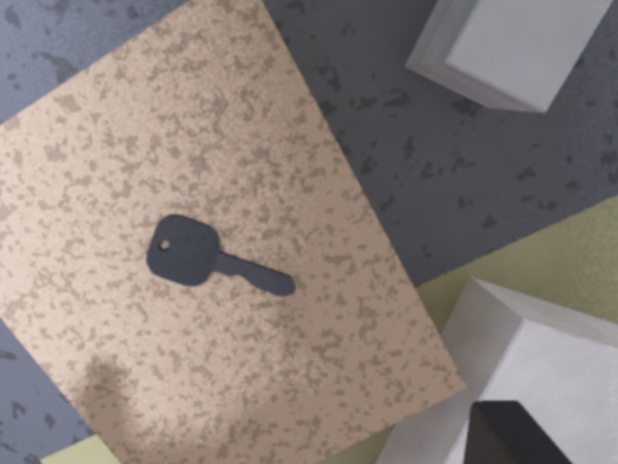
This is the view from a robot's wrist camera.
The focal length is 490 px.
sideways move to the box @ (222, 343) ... 2 millimeters to the right
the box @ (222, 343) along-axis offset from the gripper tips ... 89 millimeters
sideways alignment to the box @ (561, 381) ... 132 millimeters to the right
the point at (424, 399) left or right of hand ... Right
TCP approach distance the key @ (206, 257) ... 86 millimeters
